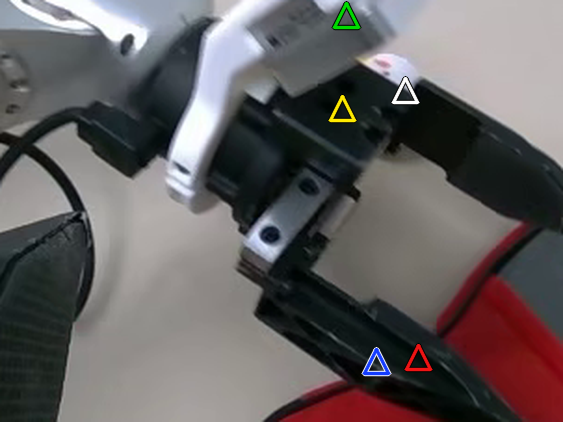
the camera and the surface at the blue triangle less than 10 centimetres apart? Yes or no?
No.
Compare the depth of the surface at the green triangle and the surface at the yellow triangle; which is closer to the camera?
The surface at the green triangle.
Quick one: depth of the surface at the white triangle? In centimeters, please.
About 22.9 centimetres.
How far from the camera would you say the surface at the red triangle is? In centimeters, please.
About 20.4 centimetres.
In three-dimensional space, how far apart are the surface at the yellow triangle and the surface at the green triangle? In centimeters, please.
About 4.6 centimetres.
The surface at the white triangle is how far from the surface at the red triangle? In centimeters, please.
About 8.2 centimetres.
